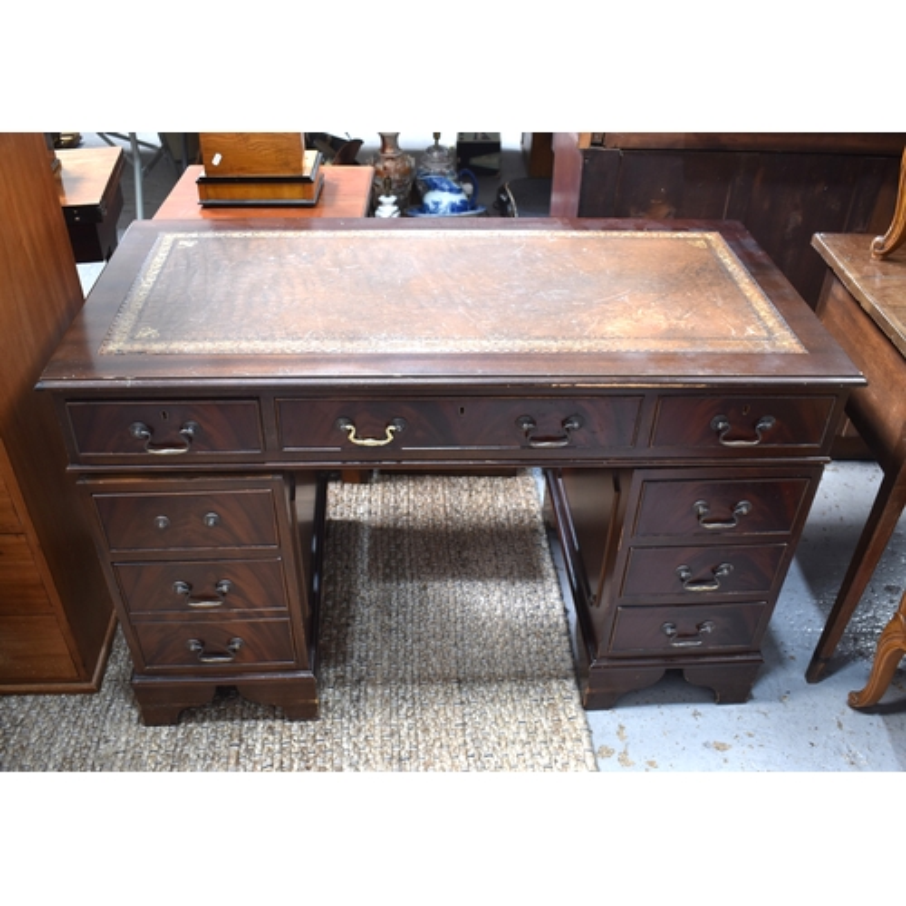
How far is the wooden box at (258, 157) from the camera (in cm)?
208.8
